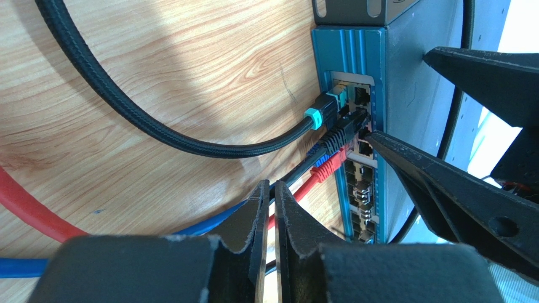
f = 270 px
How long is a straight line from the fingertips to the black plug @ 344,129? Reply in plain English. Around 55 mm, I'd say.
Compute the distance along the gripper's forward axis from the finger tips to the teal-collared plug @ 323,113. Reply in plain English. 37 mm ahead.
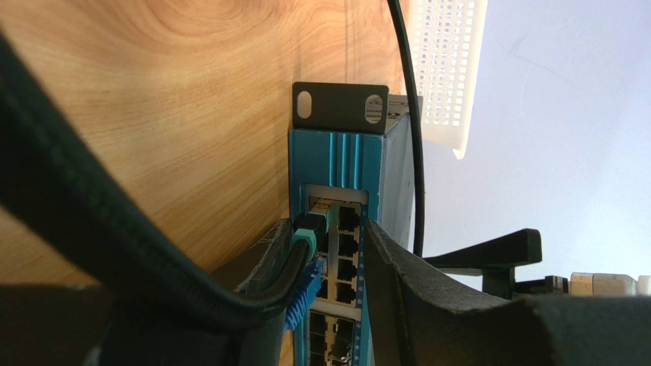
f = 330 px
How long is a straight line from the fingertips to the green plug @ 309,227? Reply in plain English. Around 14 mm, I'd say.
